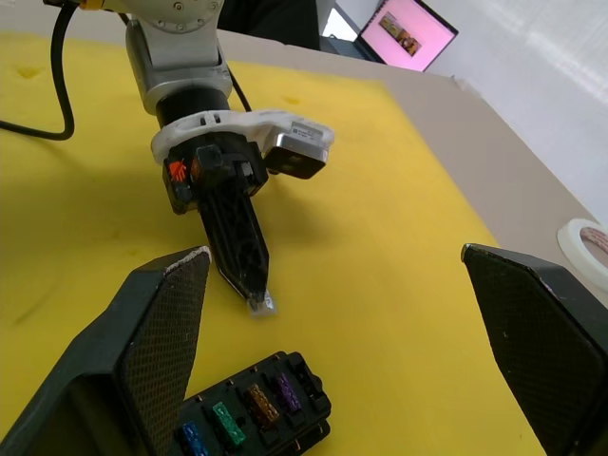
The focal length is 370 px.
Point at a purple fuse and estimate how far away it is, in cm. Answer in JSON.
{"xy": [286, 389], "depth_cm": 18.6}
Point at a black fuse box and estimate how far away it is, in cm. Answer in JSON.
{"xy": [269, 410], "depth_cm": 17.4}
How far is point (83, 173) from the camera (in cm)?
26.0
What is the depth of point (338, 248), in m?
0.293
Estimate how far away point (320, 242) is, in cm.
29.0
